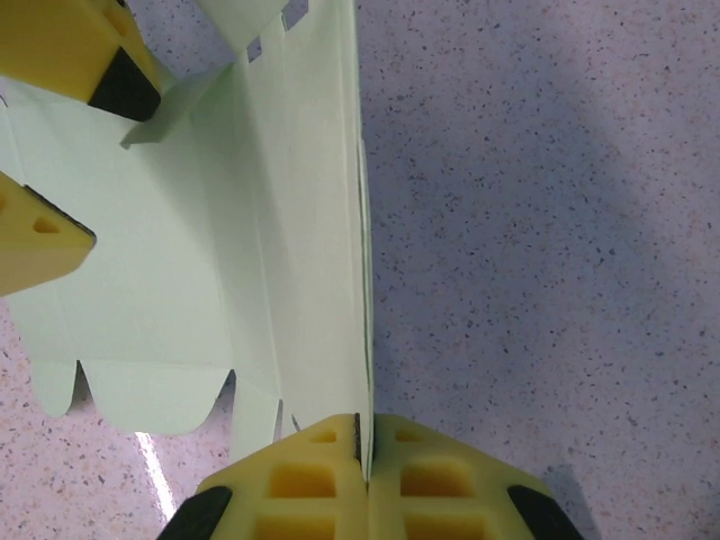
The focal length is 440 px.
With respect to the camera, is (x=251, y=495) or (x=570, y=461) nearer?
(x=251, y=495)

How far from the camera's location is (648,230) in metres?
0.29

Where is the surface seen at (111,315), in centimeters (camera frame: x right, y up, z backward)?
(-13.6, -2.2, -23.9)

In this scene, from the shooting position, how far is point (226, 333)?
226 millimetres

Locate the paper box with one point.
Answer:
(293, 225)

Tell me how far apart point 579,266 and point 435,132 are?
128 millimetres

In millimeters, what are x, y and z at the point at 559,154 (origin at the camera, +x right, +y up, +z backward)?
(131, 79, -290)

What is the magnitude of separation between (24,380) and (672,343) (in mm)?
407

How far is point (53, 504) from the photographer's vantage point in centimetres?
26.0

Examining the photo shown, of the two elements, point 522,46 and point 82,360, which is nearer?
point 82,360

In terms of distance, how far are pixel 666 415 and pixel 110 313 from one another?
340 millimetres

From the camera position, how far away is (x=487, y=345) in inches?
10.94

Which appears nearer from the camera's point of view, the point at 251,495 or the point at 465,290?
the point at 251,495

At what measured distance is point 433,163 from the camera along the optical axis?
28.7 centimetres

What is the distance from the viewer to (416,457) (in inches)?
2.79

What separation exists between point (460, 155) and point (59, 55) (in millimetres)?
218

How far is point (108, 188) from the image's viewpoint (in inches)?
8.57

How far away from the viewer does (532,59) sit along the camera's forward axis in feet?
0.97
